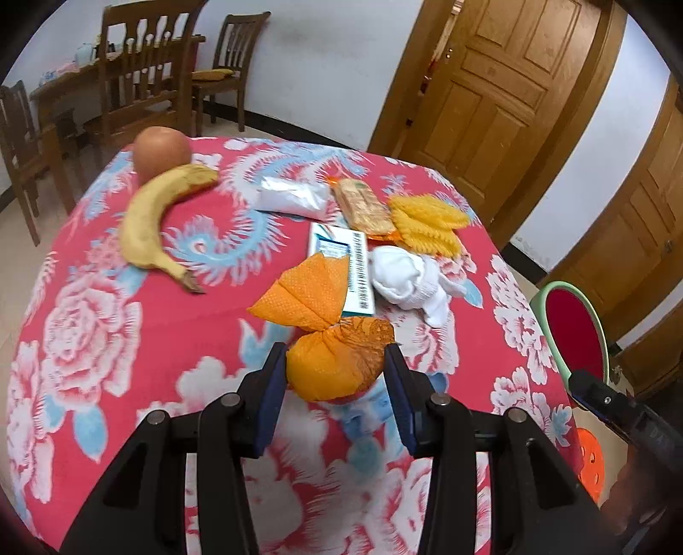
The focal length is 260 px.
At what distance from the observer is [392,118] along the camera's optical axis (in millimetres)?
1188

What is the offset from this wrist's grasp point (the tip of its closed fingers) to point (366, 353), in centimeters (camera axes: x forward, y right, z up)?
(-1.4, 1.3, 0.3)

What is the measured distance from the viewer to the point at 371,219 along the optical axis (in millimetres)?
258

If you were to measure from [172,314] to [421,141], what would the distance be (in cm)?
176.9

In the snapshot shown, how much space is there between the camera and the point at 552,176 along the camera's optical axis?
3.001 ft

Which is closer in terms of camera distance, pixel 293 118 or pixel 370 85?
pixel 370 85

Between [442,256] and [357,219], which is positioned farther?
[442,256]

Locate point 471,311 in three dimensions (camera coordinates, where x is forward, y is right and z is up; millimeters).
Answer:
(240, 133, -28)

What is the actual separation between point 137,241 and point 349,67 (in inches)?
58.81

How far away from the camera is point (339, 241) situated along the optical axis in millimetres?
222

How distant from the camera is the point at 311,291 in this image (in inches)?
4.67

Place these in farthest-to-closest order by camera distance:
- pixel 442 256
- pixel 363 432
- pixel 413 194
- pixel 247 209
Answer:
pixel 413 194
pixel 442 256
pixel 247 209
pixel 363 432

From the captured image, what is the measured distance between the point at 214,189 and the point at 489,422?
30.2cm

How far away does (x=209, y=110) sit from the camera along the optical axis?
1.547 metres

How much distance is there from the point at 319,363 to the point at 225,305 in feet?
0.341

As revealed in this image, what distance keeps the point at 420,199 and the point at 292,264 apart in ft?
0.659

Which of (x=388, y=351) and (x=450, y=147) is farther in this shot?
(x=450, y=147)

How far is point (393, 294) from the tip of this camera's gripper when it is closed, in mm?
69

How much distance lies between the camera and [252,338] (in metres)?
0.169

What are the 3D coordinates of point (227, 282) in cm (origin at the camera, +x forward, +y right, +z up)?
(19.0, -8.6, 0.1)

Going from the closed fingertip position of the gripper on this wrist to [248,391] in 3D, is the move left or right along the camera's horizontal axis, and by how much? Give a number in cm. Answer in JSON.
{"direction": "left", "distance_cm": 3.1}

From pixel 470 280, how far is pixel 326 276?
0.692 ft

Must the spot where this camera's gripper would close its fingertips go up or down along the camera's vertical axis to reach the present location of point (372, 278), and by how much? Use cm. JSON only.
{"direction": "up", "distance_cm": 3.8}

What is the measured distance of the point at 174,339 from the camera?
0.150 m

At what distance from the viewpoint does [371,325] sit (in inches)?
4.98

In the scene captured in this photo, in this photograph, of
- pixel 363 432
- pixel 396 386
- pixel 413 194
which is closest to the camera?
pixel 396 386

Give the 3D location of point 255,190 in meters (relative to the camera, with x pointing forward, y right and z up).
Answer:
(0.269, -0.093, 0.104)
